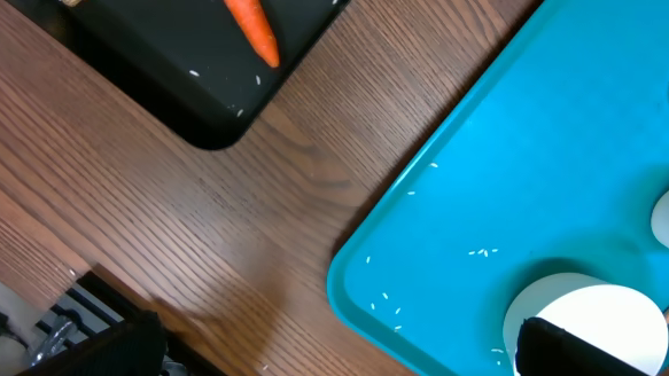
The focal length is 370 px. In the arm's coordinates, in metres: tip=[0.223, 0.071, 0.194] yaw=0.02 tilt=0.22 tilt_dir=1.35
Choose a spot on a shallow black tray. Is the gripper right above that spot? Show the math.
Shallow black tray: at (158, 51)
Spot straight below the gripper: (327, 181)
Error right in the image ≈ -0.119 m
Error up in the image ≈ 0.093 m
Image right, in the arm's axes = (cos(yaw), sin(yaw)) = (cos(0.02), sin(0.02)) = (1.000, 0.020)
Image up, in the arm's axes = (-sin(yaw), cos(yaw)) = (-0.020, 1.000)
Move = error right * image right + error up * image up = -0.119 * (1.000, 0.020) + 0.093 * (-0.020, 1.000) = (-0.121, 0.091) m
Goal = tip + move = (0.223, 0.071) + (-0.121, 0.091) = (0.102, 0.162) m
Distance to move = sqrt((-0.121)^2 + 0.091^2) = 0.151 m
Lined up (within 0.02 m)? 0.151 >= 0.02, so no
